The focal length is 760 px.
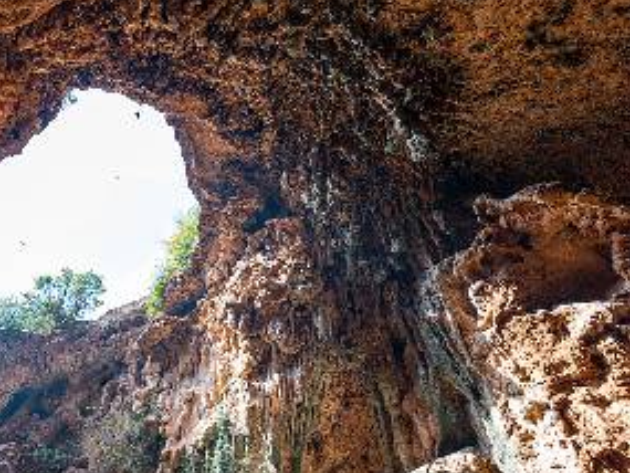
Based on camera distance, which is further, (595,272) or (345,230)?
(345,230)

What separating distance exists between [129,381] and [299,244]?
7.61 meters

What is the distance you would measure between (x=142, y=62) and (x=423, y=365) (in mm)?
7388

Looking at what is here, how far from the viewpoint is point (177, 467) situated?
16631 millimetres

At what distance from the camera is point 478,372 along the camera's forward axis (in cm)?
1156

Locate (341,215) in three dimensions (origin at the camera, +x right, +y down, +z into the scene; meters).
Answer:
(0.49, -0.42, 15.50)

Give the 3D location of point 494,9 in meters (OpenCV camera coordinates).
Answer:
(2.18, -2.82, 9.97)

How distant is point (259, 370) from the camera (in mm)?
15848

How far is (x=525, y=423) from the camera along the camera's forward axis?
397 inches

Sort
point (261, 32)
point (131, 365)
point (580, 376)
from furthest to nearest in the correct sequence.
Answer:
point (131, 365) → point (261, 32) → point (580, 376)

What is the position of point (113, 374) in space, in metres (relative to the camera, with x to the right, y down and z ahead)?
(-6.28, 4.33, 22.91)

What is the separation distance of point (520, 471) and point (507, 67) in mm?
5272

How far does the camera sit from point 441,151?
12299 mm

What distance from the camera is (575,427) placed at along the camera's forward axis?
30.7ft

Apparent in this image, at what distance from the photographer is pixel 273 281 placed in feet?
54.2

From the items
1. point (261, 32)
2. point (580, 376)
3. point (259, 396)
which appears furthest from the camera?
point (259, 396)

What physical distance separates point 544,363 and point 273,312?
7.20 m

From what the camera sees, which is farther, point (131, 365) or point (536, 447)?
point (131, 365)

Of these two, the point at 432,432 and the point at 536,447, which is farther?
the point at 432,432

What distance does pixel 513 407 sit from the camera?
10469 mm

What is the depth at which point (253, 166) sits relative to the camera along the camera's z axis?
61.6 ft

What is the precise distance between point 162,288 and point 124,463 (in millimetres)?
5706

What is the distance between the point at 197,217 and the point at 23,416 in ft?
28.2
